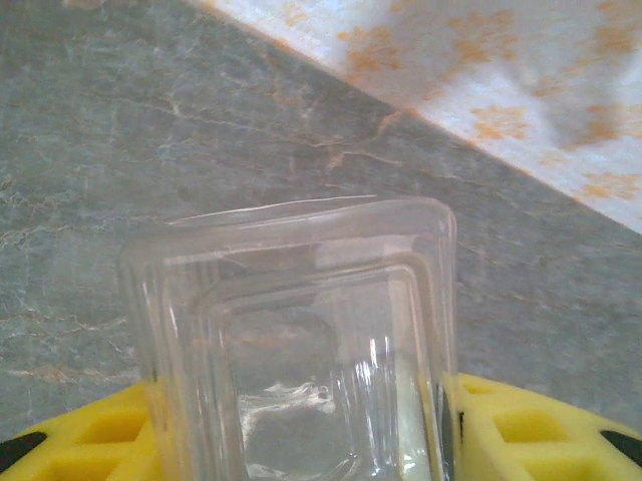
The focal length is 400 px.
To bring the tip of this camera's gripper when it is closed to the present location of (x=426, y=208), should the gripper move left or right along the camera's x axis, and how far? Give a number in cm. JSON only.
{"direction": "right", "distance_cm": 10.2}

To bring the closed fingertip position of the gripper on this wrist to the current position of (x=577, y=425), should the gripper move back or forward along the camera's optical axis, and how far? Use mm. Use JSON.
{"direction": "back", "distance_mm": 30}

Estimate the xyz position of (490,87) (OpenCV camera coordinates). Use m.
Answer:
(0.151, -0.134, 0.340)

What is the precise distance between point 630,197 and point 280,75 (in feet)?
1.248

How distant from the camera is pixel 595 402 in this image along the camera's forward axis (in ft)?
1.232

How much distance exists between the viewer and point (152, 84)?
0.312 m

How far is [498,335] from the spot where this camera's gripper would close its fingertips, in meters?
0.316

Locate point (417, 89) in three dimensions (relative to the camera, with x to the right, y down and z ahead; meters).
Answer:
(0.095, -0.142, 0.368)

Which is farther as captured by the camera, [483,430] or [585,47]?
[585,47]

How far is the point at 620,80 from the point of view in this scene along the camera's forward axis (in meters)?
0.299

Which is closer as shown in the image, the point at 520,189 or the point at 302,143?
the point at 302,143

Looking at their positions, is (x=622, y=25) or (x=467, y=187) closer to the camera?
(x=622, y=25)

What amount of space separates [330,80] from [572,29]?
0.191m

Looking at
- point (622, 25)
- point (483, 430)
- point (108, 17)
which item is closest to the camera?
point (483, 430)

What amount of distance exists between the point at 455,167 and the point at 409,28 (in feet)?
0.458

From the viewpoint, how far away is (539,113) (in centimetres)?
35.0

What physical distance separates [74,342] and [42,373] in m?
0.024

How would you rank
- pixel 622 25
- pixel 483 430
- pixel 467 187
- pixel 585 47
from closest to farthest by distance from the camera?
1. pixel 483 430
2. pixel 622 25
3. pixel 585 47
4. pixel 467 187

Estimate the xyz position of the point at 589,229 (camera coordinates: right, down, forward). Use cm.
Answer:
(30.1, -1.3, 43.0)

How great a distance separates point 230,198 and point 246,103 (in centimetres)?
8.8

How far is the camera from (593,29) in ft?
0.893

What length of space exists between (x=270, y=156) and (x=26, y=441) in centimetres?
28.5

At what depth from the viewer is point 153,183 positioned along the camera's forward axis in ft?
0.964

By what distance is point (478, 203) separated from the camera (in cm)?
38.9

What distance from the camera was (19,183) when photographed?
0.265 meters

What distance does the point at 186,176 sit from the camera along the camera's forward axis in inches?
11.92

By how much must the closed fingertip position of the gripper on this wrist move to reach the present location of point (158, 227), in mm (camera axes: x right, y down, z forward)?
(-116, -45, 193)
